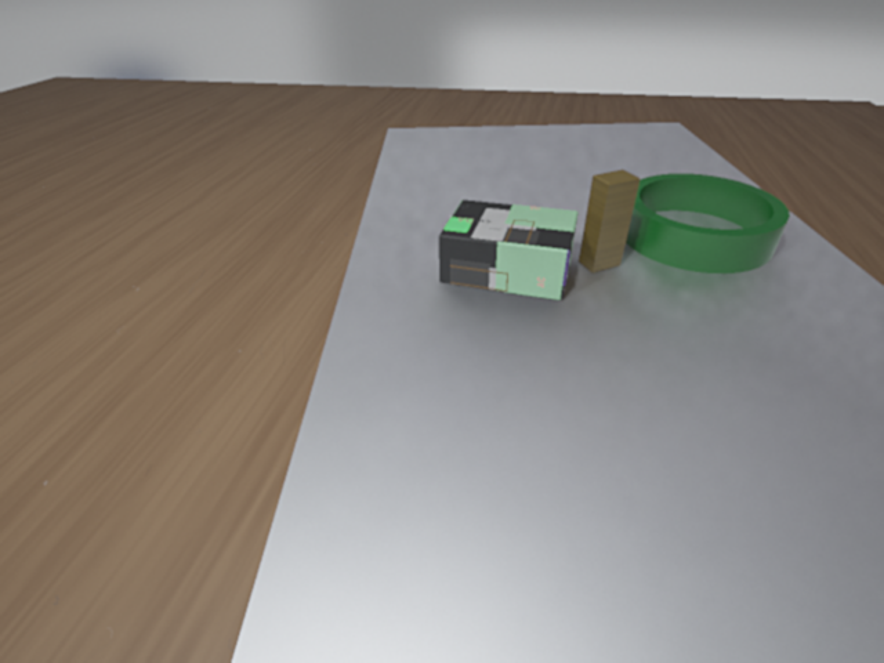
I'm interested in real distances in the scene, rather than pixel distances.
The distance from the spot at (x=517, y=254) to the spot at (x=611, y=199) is 0.058m.
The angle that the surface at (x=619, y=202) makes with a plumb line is 0°.
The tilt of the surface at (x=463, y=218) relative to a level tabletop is 0°.
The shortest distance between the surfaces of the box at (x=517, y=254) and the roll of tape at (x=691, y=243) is 0.041m.
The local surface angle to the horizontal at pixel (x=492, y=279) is 90°.
